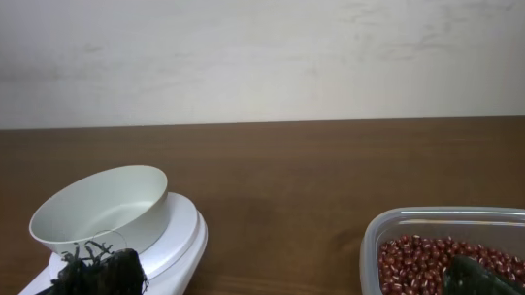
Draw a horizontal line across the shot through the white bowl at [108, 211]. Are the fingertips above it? no
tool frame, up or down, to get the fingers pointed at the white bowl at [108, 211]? down
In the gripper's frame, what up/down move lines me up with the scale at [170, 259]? down by 5.6 inches
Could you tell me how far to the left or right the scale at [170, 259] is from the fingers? left by 4.7 inches
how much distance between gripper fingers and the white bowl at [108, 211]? 13.2 inches
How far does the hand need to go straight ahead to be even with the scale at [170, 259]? 6.1 inches
